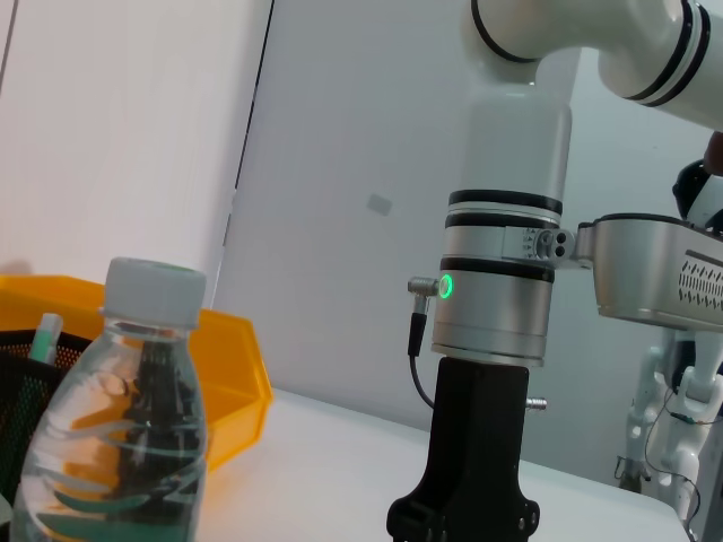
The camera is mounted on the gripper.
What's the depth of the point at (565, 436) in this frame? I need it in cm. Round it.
260
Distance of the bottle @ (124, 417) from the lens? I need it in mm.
212
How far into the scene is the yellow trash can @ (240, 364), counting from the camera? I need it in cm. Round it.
58
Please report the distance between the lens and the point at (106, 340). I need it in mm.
225
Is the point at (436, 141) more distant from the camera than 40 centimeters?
Yes.
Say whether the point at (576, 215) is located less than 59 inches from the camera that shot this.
No.
